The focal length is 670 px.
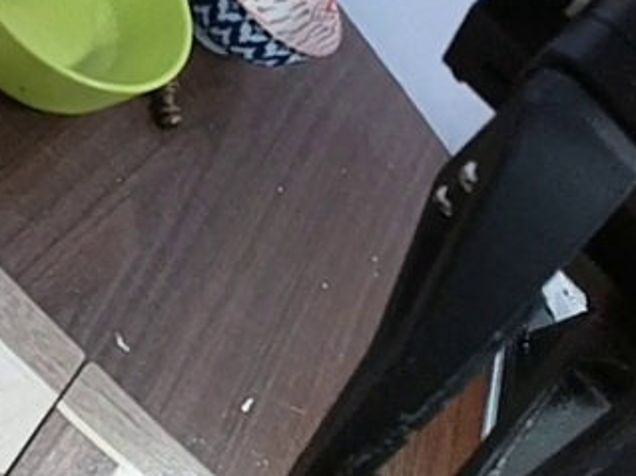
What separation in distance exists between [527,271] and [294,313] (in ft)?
0.871

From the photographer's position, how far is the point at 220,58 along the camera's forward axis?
0.391 meters

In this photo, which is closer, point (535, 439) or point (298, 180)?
point (535, 439)

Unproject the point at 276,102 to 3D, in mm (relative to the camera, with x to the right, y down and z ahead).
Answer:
(-27, -85, 417)

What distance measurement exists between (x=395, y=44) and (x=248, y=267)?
34.9 centimetres

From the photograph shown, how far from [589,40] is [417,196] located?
1.414ft

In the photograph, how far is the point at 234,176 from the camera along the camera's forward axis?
0.357m

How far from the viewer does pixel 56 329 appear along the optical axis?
0.699 ft

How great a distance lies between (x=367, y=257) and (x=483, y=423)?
148 mm

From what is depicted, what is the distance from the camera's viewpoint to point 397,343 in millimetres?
98

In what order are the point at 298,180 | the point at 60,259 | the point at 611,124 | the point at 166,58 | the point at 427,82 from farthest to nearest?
the point at 427,82 > the point at 298,180 > the point at 166,58 > the point at 60,259 > the point at 611,124

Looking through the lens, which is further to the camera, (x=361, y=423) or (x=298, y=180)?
(x=298, y=180)

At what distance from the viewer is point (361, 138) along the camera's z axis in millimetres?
485

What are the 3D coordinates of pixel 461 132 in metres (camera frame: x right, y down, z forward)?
(0.136, -0.099, 0.619)

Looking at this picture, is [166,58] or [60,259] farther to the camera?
[166,58]

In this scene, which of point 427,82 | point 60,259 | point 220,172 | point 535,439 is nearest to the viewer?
point 535,439

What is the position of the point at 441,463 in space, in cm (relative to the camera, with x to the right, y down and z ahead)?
(7.5, 14.0, 39.5)

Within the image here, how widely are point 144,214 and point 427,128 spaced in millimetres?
354

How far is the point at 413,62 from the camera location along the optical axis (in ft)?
2.004

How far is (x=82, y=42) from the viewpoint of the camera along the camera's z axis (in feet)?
0.943

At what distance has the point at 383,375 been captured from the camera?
9.8 centimetres

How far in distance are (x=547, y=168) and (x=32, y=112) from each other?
0.790 ft

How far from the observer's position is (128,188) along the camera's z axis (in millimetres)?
297
